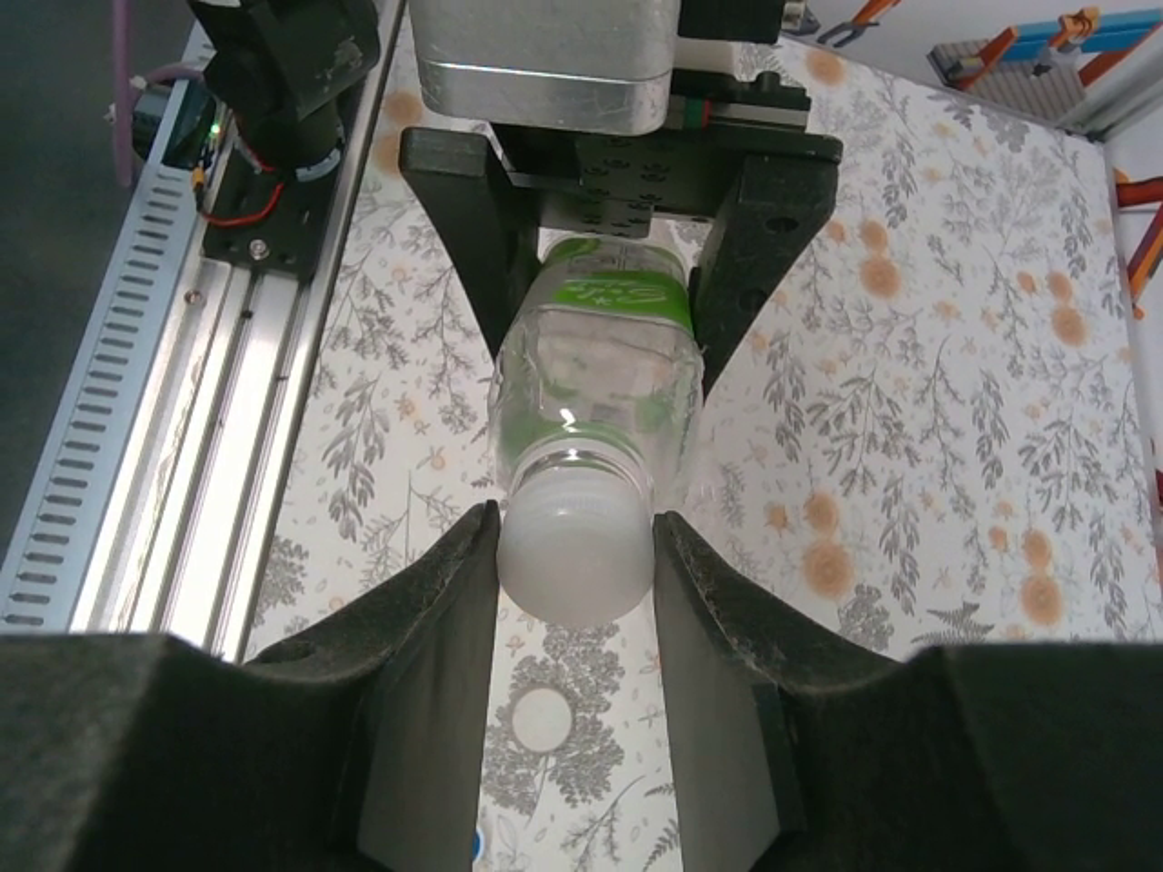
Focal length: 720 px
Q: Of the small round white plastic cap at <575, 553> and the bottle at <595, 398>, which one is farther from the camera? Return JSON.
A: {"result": "bottle"}
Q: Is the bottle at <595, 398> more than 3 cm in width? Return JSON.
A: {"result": true}
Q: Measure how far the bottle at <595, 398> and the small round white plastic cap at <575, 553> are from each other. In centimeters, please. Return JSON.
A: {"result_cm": 5}
